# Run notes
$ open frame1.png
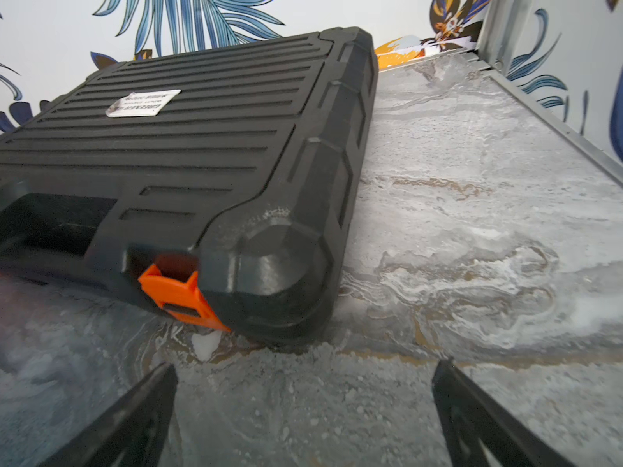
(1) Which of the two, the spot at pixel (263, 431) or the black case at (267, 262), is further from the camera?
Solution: The spot at pixel (263, 431)
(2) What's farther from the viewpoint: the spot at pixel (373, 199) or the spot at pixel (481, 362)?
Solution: The spot at pixel (373, 199)
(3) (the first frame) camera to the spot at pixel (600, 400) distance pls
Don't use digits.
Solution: Twelve centimetres
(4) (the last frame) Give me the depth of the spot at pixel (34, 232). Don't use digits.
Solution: Nineteen centimetres
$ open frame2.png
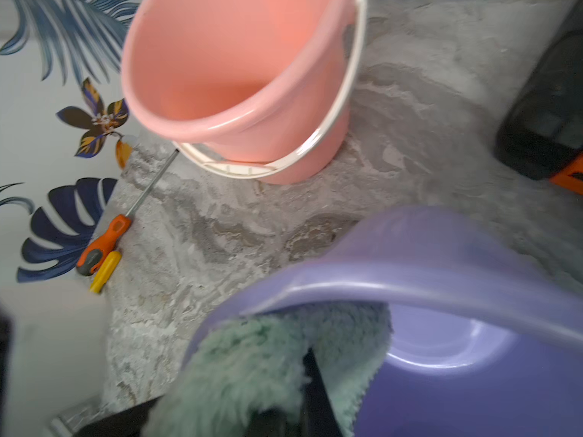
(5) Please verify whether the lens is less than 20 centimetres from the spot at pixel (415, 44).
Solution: No
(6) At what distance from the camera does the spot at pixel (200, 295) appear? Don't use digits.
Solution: Thirty-six centimetres
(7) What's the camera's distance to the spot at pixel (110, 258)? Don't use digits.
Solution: Forty-one centimetres
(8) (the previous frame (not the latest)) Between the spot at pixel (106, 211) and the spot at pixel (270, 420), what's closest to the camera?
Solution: The spot at pixel (270, 420)
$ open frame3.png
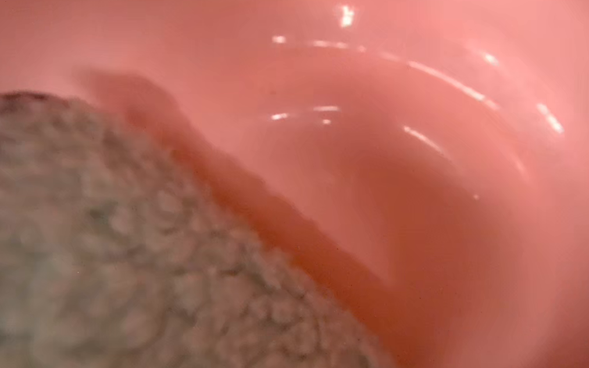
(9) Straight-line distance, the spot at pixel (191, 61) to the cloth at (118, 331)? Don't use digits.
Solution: Five centimetres
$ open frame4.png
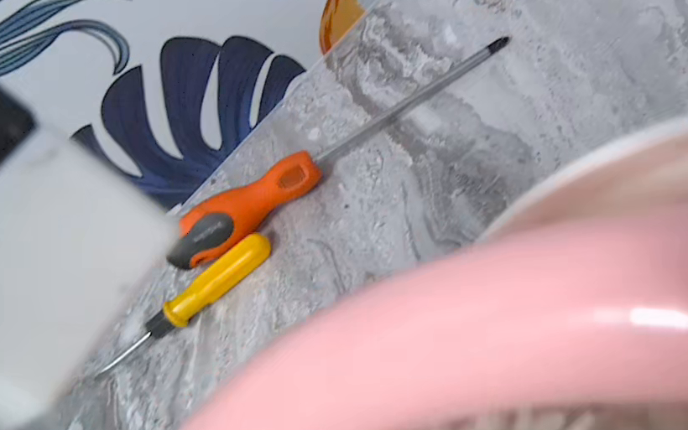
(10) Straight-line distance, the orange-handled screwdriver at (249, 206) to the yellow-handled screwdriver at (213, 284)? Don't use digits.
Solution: Five centimetres
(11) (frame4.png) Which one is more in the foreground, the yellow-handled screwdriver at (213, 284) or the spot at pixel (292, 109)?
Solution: The yellow-handled screwdriver at (213, 284)
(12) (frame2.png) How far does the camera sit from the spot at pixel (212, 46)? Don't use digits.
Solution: Twenty-nine centimetres
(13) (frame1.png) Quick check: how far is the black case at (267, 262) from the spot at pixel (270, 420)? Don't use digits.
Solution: Eight centimetres
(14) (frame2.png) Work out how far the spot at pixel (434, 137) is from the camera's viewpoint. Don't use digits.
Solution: Thirty centimetres
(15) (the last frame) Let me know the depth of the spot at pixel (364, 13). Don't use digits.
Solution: Forty-nine centimetres
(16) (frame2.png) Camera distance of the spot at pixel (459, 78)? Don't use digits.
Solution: Thirty-one centimetres
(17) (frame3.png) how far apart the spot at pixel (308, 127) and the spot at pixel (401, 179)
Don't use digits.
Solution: Two centimetres
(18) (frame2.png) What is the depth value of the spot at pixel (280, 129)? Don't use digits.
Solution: Twenty-one centimetres
